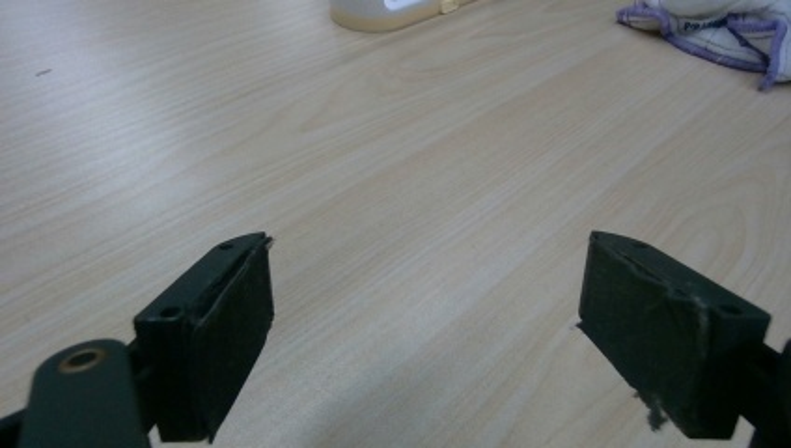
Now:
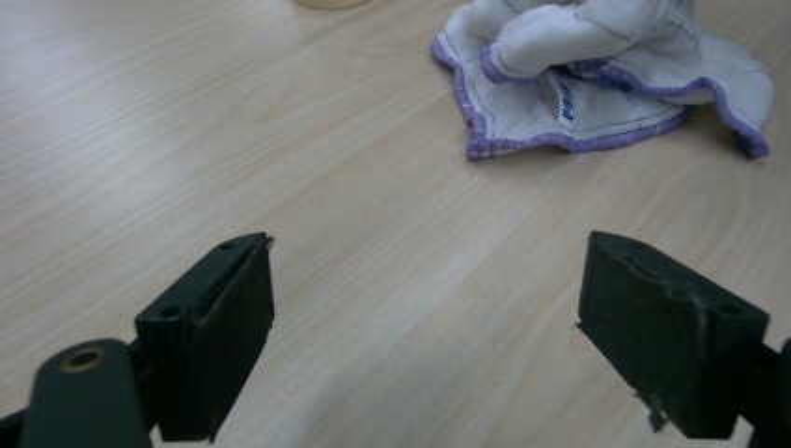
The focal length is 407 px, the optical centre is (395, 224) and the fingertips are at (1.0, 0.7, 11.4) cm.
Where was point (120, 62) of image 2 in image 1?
[157, 70]
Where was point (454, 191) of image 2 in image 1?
[480, 209]
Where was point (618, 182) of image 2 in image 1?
[634, 213]
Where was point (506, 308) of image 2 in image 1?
[525, 321]
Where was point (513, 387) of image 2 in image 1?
[531, 393]
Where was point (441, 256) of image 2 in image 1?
[466, 268]
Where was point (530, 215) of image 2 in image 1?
[551, 237]
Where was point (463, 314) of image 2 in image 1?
[485, 323]
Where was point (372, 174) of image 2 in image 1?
[404, 188]
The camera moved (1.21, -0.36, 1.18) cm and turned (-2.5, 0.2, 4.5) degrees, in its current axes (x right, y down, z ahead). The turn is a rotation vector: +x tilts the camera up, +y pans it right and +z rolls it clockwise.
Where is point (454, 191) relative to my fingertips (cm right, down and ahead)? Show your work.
In image 1: (480, 209)
Lens distortion: small
Without the rotation = (480, 209) rotated by (2.5, -0.2, -4.5) degrees = (477, 185)
Shift in x = 477 - 454 = 23 px
Pixels from centre = 477 - 395 = 82 px
Depth = (focal length * move right - pixels from centre * move ahead) / shift = (407 * 1.21 - 82 * 1.18) / 23 = (492.47 - 96.76) / 23 = 395.71 / 23 = 17.2 cm
Right of the camera = (x - centre x) * depth / focal length = (454 - 395) * 17.2 / 407 = 2.5 cm
Down from the camera = (y - centre y) * depth / focal length = (191 - 224) * 17.2 / 407 = -1.4 cm
Offset = (right, down, depth) - fingertips = (2.5, -1.4, 17.2) - (1.0, 0.7, 11.4) = (1.5, -2.1, 5.8) cm
Would closing now pinch that exact spot? no
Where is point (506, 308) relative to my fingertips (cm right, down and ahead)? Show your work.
In image 1: (525, 321)
Lens distortion: small
Without the rotation = (525, 321) rotated by (2.5, -0.2, -4.5) degrees = (529, 292)
Shift in x = 529 - 506 = 23 px
Pixels from centre = 529 - 395 = 134 px
Depth = (focal length * move right - pixels from centre * move ahead) / shift = (407 * 1.21 - 134 * 1.18) / 23 = (492.47 - 158.12) / 23 = 334.35 / 23 = 14.5 cm
Right of the camera = (x - centre x) * depth / focal length = (506 - 395) * 14.5 / 407 = 4.0 cm
Down from the camera = (y - centre y) * depth / focal length = (308 - 224) * 14.5 / 407 = 3.0 cm
Offset = (right, down, depth) - fingertips = (4.0, 3.0, 14.5) - (1.0, 0.7, 11.4) = (3.0, 2.3, 3.1) cm
Would closing now pinch that exact spot? no
